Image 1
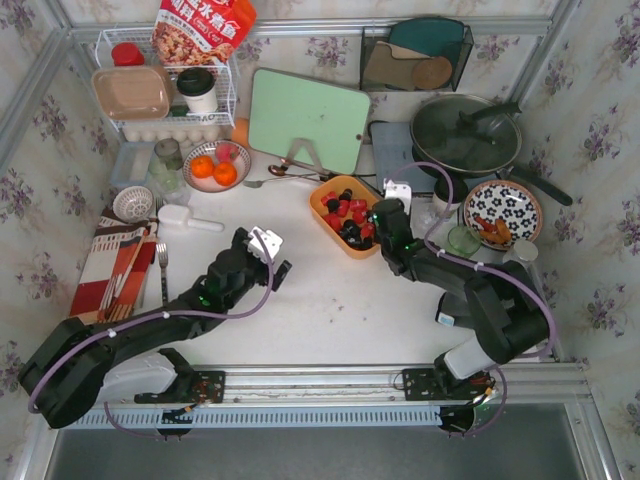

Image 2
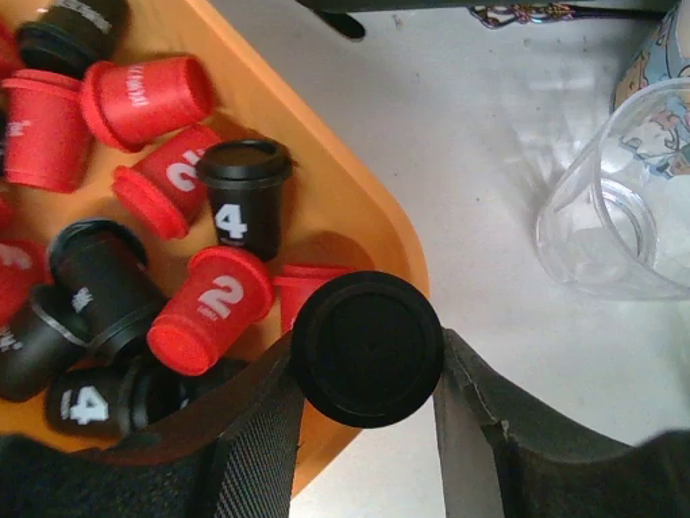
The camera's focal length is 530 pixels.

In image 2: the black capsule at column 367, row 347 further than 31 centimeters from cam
no

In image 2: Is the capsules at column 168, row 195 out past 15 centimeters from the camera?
yes

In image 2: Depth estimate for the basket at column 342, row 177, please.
approximately 17.9 centimeters

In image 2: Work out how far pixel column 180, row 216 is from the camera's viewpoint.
approximately 20.2 centimeters

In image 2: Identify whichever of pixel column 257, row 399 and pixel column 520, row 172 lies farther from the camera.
pixel column 520, row 172

